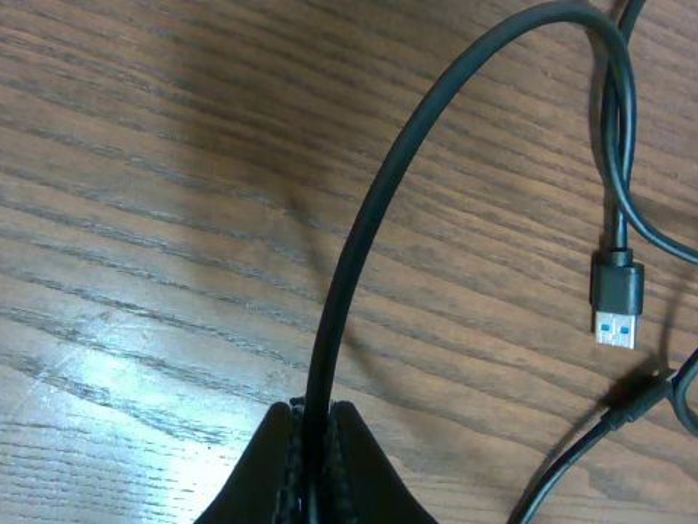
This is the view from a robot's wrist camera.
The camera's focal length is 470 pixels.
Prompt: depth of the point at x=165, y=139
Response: Estimated at 13.1 centimeters.

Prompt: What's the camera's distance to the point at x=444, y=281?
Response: I'd say 16.2 centimeters.

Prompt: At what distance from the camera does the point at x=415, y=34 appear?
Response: That's 14.2 centimeters.

